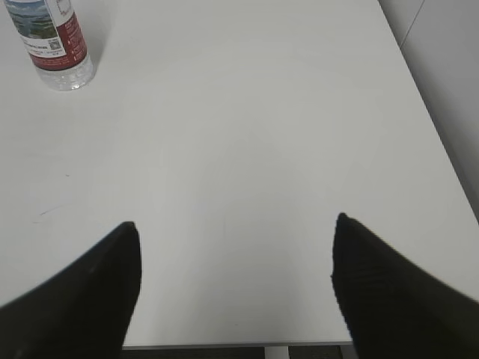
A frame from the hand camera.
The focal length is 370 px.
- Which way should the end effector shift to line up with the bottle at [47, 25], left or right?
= left
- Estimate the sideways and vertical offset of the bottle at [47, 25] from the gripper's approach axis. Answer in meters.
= left by 0.189, up by 0.047
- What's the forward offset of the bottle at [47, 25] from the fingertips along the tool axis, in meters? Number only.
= 0.312
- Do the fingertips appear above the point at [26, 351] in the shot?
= yes
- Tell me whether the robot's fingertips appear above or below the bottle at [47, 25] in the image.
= below
